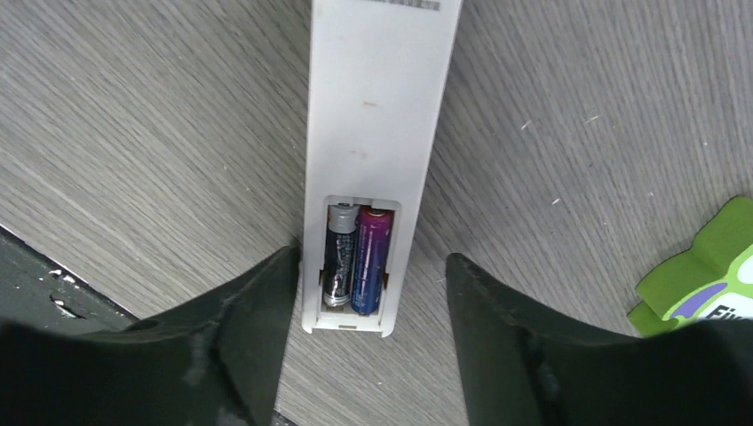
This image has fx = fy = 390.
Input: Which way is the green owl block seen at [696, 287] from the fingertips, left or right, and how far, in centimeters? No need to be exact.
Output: 13 centimeters right, roughly.
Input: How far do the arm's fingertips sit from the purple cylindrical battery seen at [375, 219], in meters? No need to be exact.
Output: Estimated at 0.03 meters.
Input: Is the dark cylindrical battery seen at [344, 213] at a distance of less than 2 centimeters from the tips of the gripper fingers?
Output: nope
